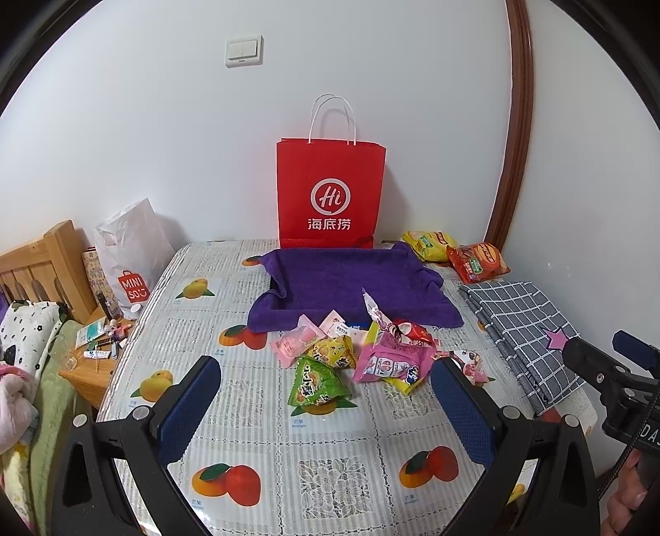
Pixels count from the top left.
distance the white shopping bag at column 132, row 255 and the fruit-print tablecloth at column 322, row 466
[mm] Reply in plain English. The vector from the white shopping bag at column 132, row 255 to the fruit-print tablecloth at column 322, row 466 has a length of 610 mm.
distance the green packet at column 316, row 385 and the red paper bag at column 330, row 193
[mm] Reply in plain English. The vector from the green packet at column 316, row 385 to the red paper bag at column 330, row 193 has a length of 388 mm.
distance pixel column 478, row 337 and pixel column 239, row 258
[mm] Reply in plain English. The vector from pixel column 478, row 337 to pixel column 239, row 258 has a length of 567 mm.
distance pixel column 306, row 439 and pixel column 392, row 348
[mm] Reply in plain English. The vector from pixel column 306, row 439 to pixel column 392, row 348 has a length of 172 mm.
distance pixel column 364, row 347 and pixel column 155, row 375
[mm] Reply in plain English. The vector from pixel column 364, row 347 to pixel column 155, row 375 has a length of 329 mm.
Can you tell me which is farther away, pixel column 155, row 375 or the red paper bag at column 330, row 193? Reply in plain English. Depth comparison of pixel column 155, row 375 and the red paper bag at column 330, row 193: the farther is the red paper bag at column 330, row 193.
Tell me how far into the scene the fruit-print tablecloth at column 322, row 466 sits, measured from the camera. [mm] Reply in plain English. Relative to the camera, the fruit-print tablecloth at column 322, row 466 sits at a depth of 244 mm.
